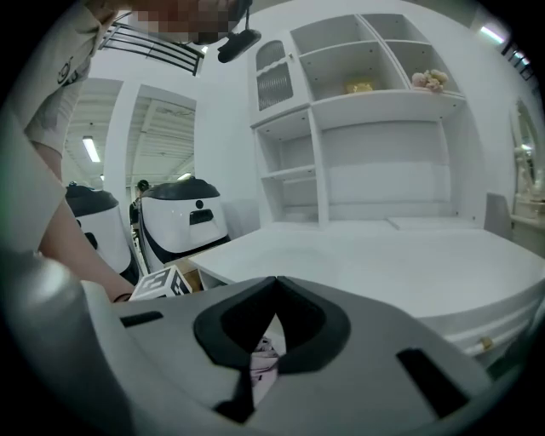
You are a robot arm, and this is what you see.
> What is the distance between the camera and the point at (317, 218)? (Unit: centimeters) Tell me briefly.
Around 68.2 cm.
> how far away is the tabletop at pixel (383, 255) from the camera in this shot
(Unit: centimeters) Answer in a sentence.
It's 23.8 cm away.
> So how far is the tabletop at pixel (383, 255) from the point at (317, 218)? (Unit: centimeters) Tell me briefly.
approx 45.2 cm
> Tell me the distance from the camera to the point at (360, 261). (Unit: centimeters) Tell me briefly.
Maybe 23.7 cm.
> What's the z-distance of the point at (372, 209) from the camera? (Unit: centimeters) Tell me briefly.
55.1 cm.
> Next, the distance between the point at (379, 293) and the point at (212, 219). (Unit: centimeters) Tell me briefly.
Somewhere around 86.8 cm.
